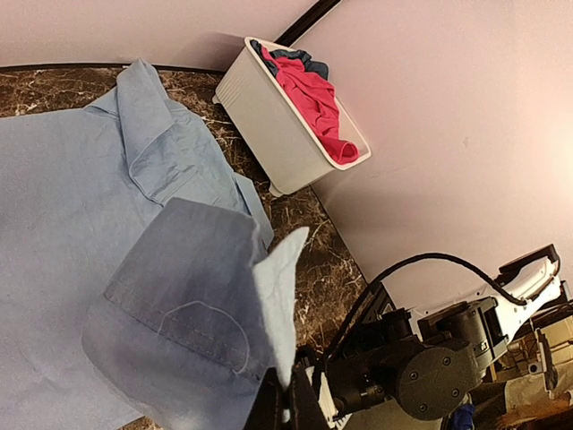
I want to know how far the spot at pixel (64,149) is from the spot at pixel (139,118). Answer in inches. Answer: 5.3
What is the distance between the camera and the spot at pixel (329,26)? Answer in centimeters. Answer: 72.2
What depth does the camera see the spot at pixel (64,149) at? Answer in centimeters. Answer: 36.2
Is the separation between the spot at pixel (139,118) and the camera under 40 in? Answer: Yes
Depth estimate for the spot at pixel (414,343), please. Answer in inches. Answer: 8.8
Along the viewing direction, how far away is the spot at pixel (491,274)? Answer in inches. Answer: 25.6
